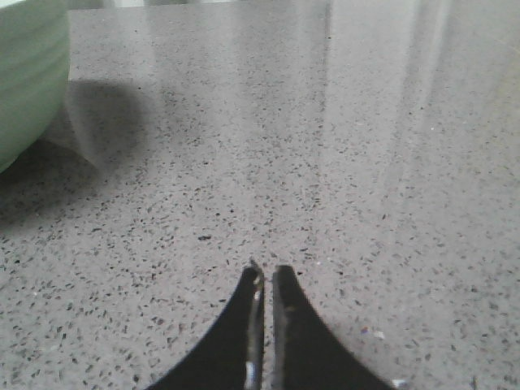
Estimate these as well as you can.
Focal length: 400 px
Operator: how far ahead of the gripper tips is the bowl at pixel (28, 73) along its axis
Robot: 3.9 inches
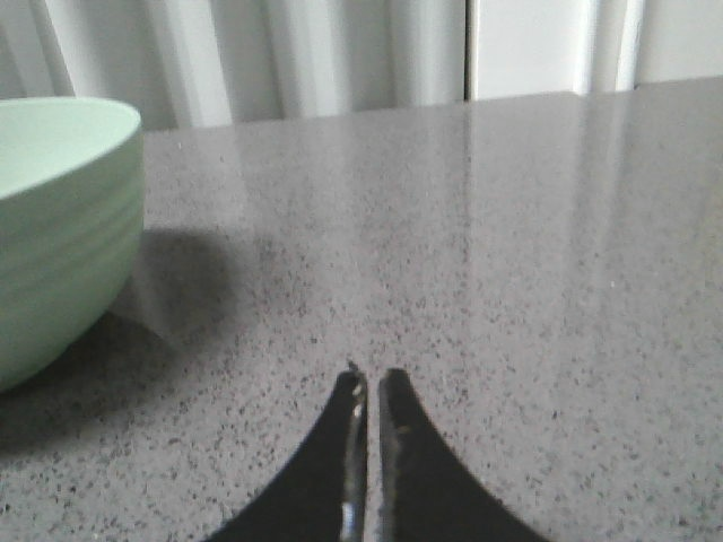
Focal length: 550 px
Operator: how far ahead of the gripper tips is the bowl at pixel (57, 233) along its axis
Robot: 3.5 inches
